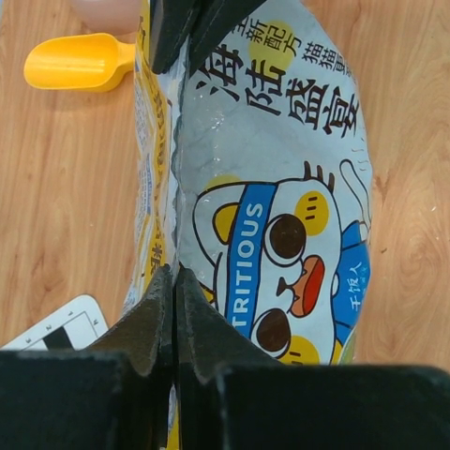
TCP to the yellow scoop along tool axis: 12.9 in.
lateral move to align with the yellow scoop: 4.1 in left.
